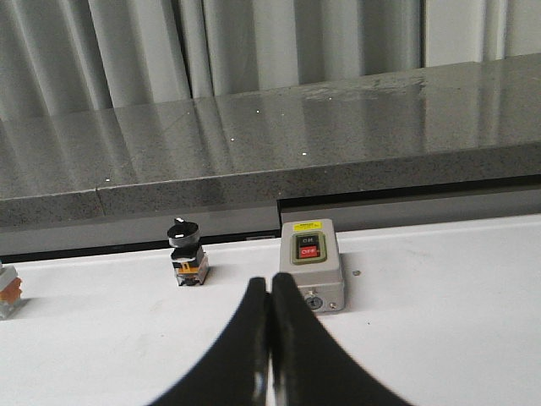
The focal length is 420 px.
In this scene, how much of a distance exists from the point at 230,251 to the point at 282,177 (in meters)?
0.117

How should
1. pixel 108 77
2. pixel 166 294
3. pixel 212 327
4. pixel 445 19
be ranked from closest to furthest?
pixel 212 327 → pixel 166 294 → pixel 445 19 → pixel 108 77

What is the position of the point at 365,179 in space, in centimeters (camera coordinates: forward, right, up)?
(49.4, 11.6, 1.6)

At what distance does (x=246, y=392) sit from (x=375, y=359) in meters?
0.307

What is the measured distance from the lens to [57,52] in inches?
43.20

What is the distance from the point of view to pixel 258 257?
0.506 m

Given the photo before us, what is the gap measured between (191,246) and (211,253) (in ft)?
0.259

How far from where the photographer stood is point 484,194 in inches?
19.86

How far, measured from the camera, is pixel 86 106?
45.35 inches

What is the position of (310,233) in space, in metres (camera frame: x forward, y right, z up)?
(0.434, 0.045, -0.042)

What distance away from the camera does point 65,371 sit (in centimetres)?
37.3

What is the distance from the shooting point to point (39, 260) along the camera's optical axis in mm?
582

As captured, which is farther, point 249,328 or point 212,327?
point 212,327

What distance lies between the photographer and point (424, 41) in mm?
1028

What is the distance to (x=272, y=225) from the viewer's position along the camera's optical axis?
0.547 meters

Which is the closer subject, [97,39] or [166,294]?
[166,294]

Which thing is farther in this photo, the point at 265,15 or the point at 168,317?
the point at 265,15

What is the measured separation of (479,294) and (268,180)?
252 mm

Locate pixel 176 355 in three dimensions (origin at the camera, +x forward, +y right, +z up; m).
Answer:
(0.374, -0.082, -0.145)

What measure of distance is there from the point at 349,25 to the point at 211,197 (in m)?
0.705

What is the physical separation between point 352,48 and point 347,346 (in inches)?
33.73

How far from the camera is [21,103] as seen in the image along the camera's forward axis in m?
1.161

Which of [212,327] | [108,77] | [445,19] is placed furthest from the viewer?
[108,77]
